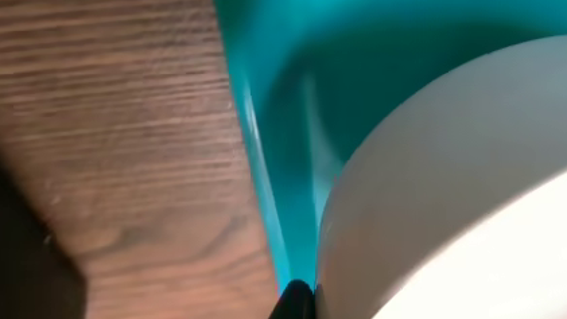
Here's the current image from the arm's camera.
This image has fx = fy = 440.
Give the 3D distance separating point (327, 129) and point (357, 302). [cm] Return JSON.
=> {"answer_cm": 6}
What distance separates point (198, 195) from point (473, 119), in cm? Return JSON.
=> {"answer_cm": 10}
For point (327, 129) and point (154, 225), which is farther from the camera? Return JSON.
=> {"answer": "point (154, 225)"}
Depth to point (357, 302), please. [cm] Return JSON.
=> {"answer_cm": 7}
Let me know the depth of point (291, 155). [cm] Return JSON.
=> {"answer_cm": 13}
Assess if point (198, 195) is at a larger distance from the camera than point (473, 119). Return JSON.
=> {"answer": true}
